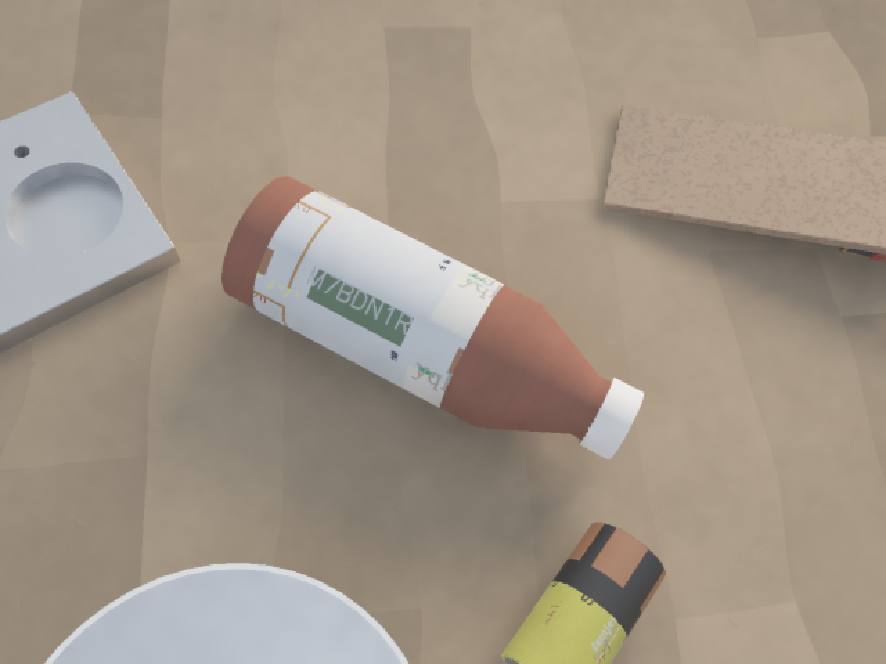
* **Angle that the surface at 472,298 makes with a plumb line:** 79°
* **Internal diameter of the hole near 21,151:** 0.7 centimeters
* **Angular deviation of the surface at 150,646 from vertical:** 47°
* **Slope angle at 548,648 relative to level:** 22°
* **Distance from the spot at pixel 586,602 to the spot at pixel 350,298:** 14.0 centimeters
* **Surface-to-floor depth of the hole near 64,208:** 0.9 centimeters
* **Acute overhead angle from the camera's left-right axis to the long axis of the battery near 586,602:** 52°
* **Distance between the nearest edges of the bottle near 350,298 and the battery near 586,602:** 2.5 centimeters
